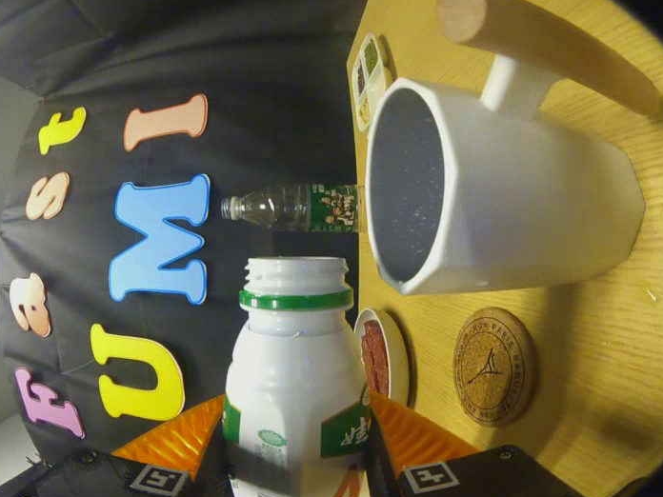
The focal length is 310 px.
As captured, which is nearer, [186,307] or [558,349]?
[558,349]

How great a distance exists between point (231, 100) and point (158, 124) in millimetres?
212

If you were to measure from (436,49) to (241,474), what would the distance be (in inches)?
15.43

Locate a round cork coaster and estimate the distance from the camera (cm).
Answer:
[494,367], 16.8 cm

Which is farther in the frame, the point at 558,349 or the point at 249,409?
the point at 558,349

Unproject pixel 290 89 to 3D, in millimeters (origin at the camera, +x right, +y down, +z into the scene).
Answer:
(-98, -484, 719)

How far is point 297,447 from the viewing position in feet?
0.27

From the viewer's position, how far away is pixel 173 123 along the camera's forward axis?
27.23 inches

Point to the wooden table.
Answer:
[617,362]

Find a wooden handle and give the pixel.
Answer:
(540,37)

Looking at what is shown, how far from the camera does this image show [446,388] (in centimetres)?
23.9

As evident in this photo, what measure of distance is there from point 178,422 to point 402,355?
0.927ft

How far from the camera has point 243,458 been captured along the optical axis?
3.38 inches

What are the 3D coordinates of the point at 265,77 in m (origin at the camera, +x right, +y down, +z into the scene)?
(-0.164, -0.535, 0.714)

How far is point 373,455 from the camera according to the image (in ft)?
0.28

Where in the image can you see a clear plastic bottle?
(303, 207)

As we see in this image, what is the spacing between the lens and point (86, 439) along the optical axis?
58.2 cm

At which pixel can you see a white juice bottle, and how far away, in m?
[293, 390], 0.088 m

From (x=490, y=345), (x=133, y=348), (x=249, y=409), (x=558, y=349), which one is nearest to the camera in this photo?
(x=249, y=409)

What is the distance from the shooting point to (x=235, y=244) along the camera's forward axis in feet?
2.27

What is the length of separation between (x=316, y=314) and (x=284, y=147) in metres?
0.70

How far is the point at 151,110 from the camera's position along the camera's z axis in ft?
2.26

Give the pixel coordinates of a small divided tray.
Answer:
(369, 81)
